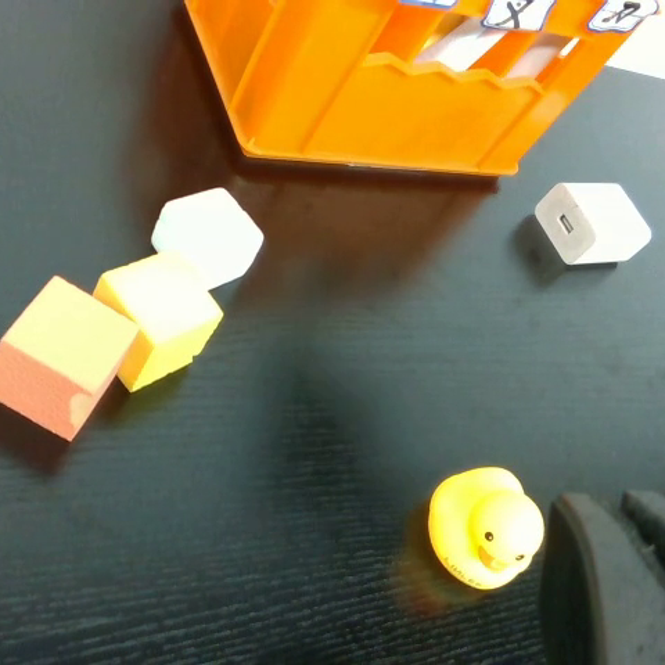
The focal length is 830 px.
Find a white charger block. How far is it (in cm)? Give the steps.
Location: (590, 220)
Opposite edges: (565, 182), (617, 261)
Span in the image = √((617 − 565)² + (261 − 182)²) = 95 px
Real span ≈ 6.0 cm
Distance = focal length × real span ÷ span in the image = 830 × 6.0 ÷ 95 = 52.4 cm
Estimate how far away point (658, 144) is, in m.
0.699
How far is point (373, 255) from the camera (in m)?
0.461
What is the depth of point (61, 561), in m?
0.291
